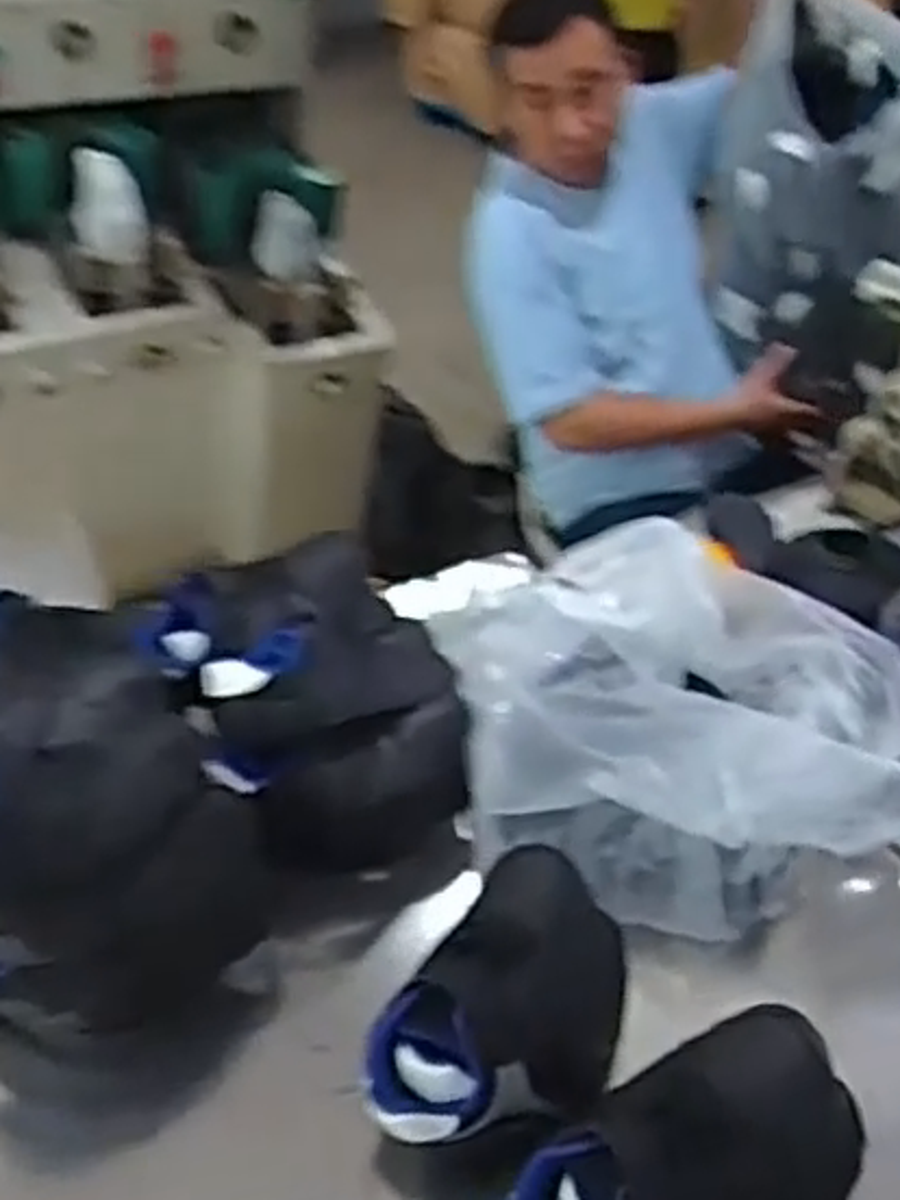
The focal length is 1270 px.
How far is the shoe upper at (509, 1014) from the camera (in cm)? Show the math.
Edge pixels: (507, 852), (507, 1118)
True size: about 17.2 cm
Size in the image = 1118 - 852 = 266 px
Depth = focal length * true size / size in the image = 1270 * 17.2 / 266 = 82.1 cm
